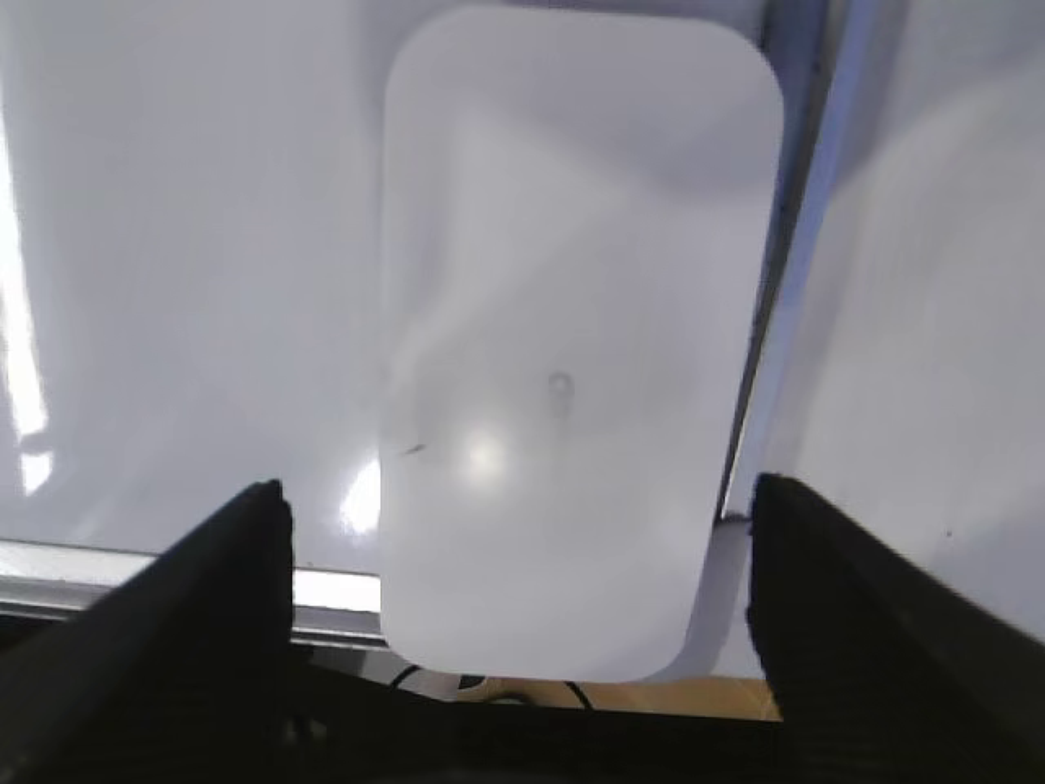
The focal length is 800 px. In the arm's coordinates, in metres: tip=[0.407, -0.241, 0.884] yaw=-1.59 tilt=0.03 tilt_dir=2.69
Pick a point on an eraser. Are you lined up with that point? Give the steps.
Eraser: at (570, 325)
Going straight down, the gripper lands at: (517, 448)
Error right in the image ≈ 0.009 m
Error up in the image ≈ 0.023 m
Image right, in the arm's axes = (cos(yaw), sin(yaw)) = (cos(-1.59), sin(-1.59)) = (-0.019, -1.000)
Image up, in the arm's axes = (-sin(yaw), cos(yaw)) = (1.000, -0.019)
Move = error right × image right + error up × image up = 0.009 × (-0.019, -1.000) + 0.023 × (1.000, -0.019) = (0.023, -0.009) m
Goal = tip + move = (0.407, -0.241) + (0.023, -0.009) = (0.430, -0.250) m
Distance to move = √(0.023² + (-0.009)²) = 0.025 m
Lined up (within 0.02 m)? 0.025 ≥ 0.02, so no
